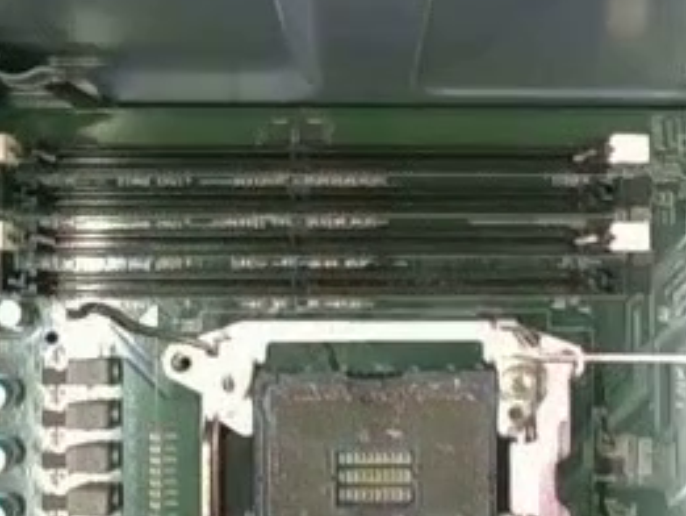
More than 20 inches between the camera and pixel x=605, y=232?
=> no
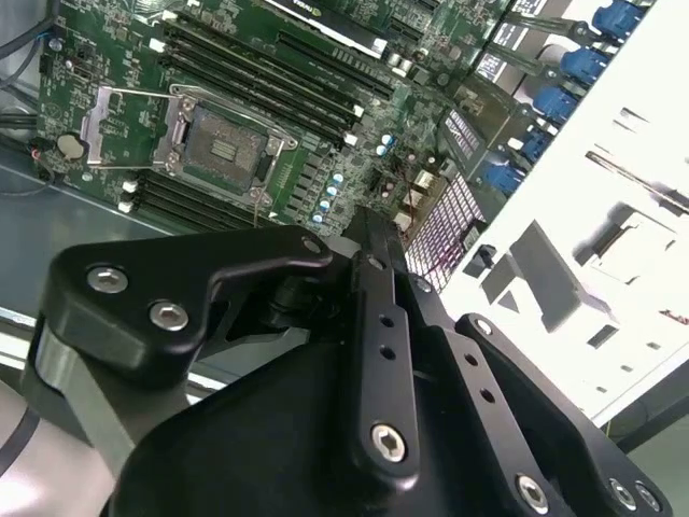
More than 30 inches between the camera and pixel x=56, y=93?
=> no
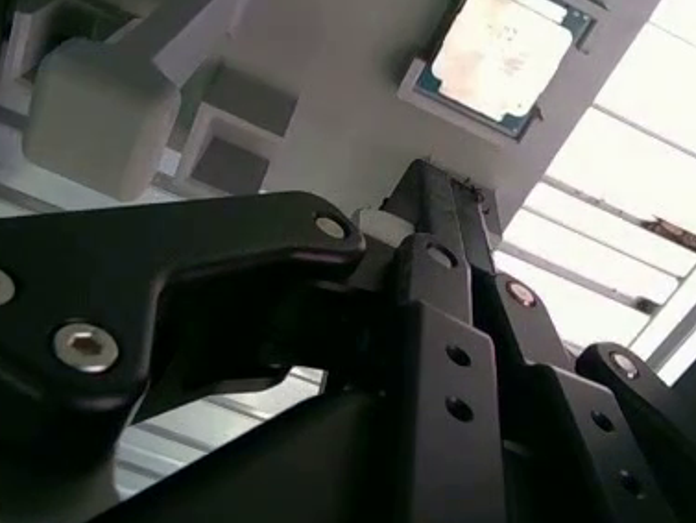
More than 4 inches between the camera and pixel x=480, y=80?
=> yes
